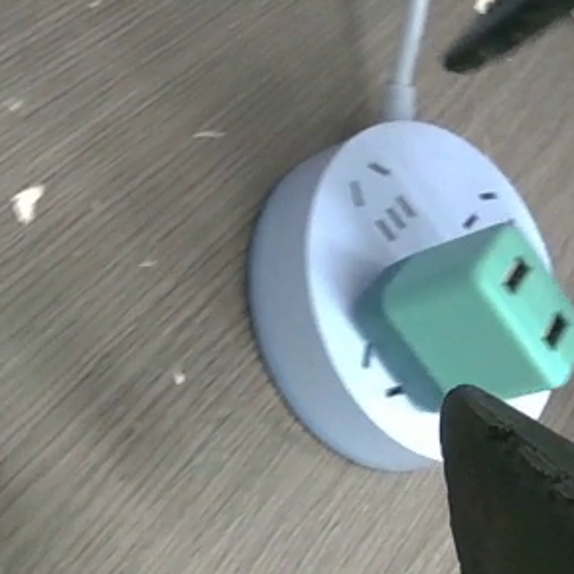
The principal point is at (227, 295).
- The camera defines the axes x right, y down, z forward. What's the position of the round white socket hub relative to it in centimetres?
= (5.2, -3.2, 26.0)
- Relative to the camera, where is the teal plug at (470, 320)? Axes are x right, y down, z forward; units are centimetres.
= (5.9, 0.6, 20.9)
